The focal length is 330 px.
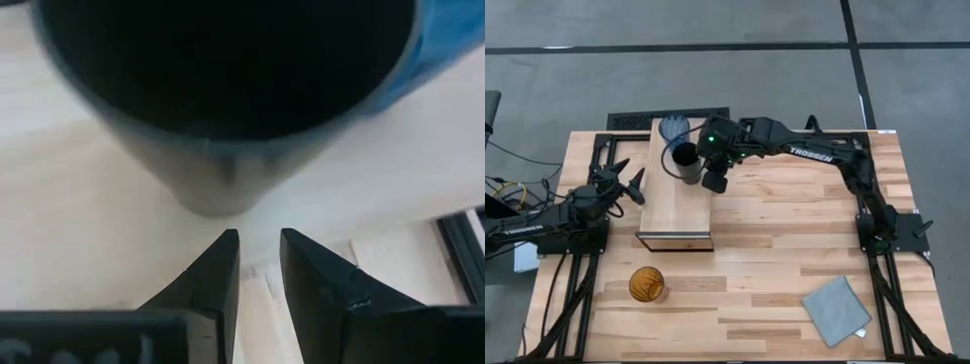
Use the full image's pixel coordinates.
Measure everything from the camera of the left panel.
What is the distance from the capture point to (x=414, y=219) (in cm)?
20.2

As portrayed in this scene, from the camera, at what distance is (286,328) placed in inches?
12.23

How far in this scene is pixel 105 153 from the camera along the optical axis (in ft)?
0.638

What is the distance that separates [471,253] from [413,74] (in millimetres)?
262

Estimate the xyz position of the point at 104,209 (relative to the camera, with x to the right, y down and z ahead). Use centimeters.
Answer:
(-8.0, 1.6, 18.6)

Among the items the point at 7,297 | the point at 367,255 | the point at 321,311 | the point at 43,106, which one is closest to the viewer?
the point at 321,311

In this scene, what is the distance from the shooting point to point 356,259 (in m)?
0.336

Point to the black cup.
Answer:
(226, 92)

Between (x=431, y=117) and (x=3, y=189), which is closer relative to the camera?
(x=3, y=189)

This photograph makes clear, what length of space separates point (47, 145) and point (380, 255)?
312mm

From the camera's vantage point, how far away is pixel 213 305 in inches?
2.44

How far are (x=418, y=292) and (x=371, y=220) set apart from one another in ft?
0.611

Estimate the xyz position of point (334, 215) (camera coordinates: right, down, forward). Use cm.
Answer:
(5.4, 2.0, 19.8)

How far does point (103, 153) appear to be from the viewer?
0.194 m

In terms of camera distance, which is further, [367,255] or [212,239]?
[367,255]

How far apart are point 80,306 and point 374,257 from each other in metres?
0.276

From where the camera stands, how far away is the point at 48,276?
17.4cm

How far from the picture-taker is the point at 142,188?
0.627ft
